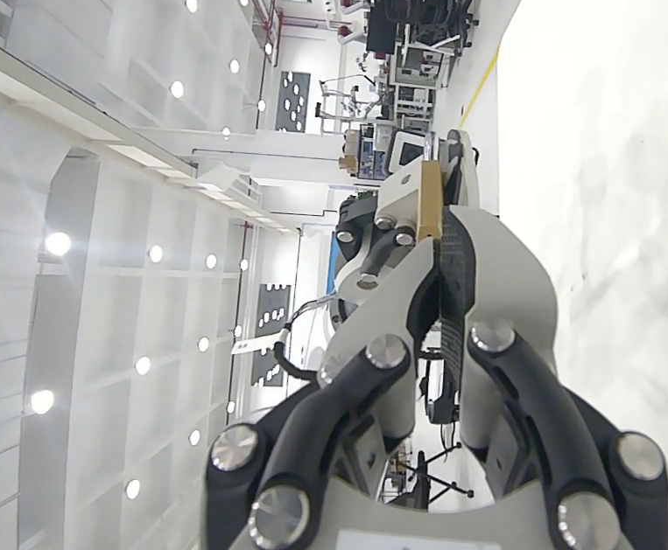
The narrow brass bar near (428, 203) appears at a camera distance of 16 centimetres.
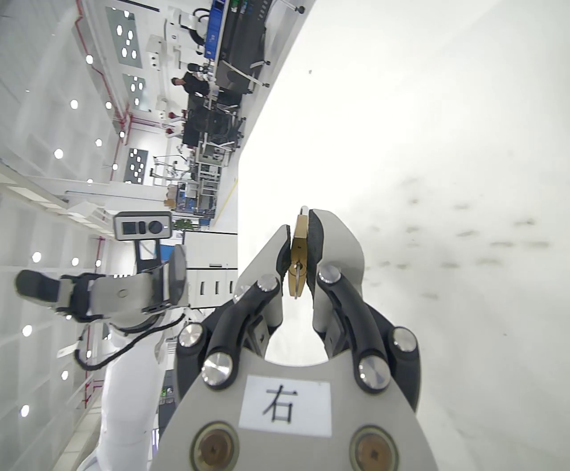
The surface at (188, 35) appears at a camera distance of 285 centimetres.
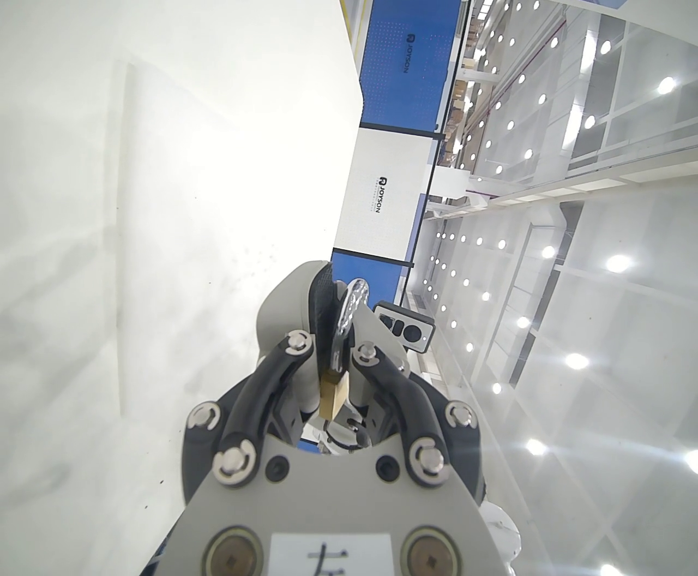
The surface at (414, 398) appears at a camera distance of 7 centimetres.
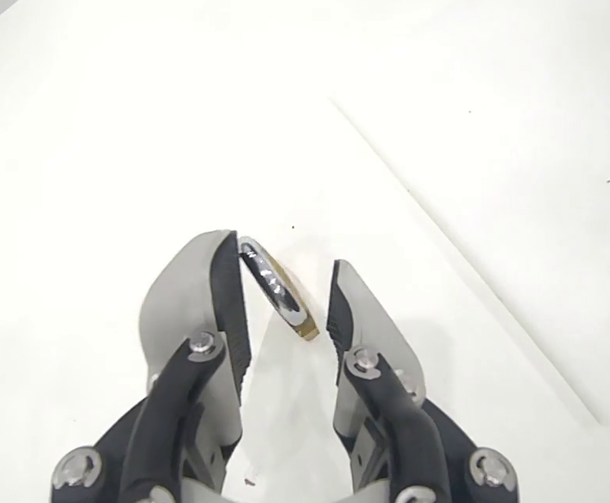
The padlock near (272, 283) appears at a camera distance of 12 centimetres.
